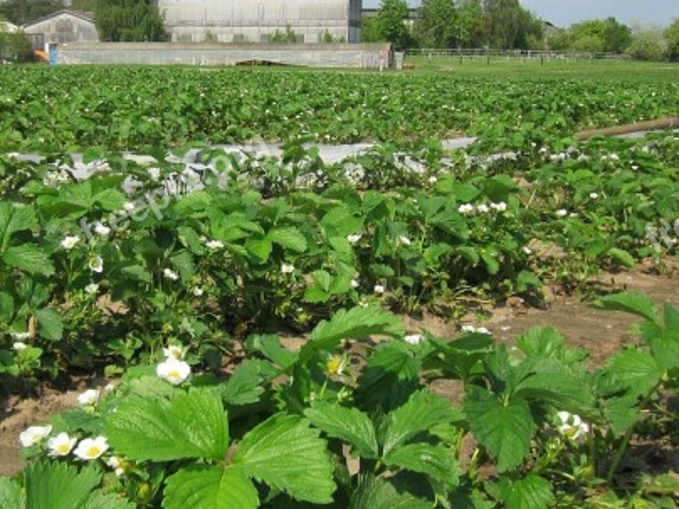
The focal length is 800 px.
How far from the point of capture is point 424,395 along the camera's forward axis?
1.93 m

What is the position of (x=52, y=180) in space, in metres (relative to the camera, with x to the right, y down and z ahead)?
(-1.82, -0.47, 4.87)

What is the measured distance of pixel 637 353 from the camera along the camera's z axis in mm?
2741

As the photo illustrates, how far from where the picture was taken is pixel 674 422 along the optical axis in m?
3.31

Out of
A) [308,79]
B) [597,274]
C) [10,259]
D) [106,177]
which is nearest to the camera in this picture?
[10,259]

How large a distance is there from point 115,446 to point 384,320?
2.25ft

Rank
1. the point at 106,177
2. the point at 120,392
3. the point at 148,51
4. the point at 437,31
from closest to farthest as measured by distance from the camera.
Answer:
the point at 120,392
the point at 106,177
the point at 148,51
the point at 437,31

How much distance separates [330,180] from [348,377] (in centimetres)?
555

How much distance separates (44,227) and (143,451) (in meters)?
2.25

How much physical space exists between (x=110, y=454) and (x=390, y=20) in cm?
7962

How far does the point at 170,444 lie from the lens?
1.49m

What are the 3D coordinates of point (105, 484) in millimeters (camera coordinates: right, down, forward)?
(-543, 535, 1799)

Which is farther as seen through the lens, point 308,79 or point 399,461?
point 308,79

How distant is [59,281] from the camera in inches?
140

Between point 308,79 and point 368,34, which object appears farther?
point 368,34

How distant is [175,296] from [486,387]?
1.81 meters

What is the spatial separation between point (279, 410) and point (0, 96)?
12.0 metres

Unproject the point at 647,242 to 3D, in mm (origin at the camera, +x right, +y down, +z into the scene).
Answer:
(2178, -88, 6199)

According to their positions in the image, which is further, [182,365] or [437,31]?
[437,31]

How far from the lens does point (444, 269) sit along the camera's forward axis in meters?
4.90

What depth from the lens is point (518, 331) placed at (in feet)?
14.7

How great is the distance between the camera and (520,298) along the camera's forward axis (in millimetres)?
5084

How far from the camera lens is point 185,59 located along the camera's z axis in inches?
2032
